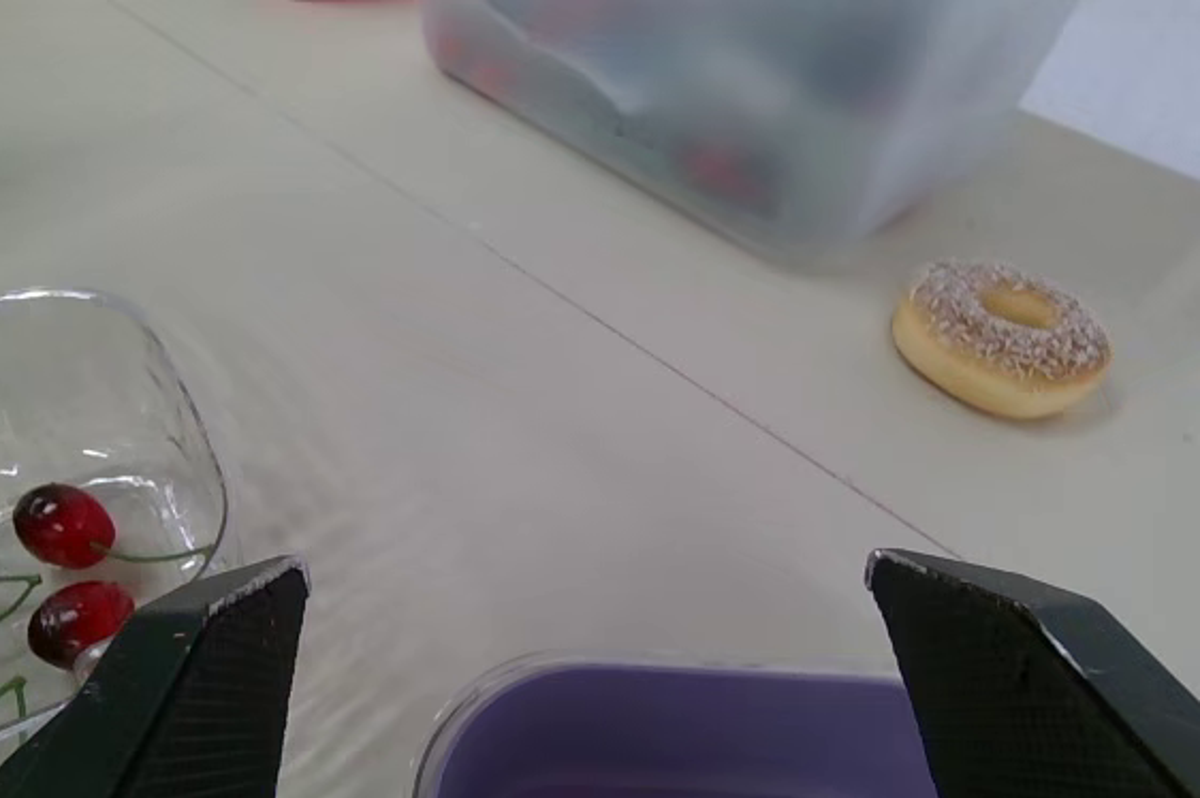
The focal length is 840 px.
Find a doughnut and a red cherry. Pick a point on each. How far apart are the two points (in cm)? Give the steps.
Doughnut: pixel (1002, 340), depth ≈ 35.8 cm
Red cherry: pixel (82, 613), depth ≈ 25.9 cm
Gap across the image ≈ 36.0 cm
Depth gap = 35.8 - 25.9 = 9.9 cm
Distance = sqrt(gap across the image^2 + depth gap^2) = sqrt(36.0^2 + 9.9^2) = 37.3 cm
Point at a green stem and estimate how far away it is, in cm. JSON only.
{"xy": [16, 683], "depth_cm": 26.6}
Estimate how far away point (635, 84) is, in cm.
42.9
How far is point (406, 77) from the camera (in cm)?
53.5
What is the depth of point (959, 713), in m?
0.084
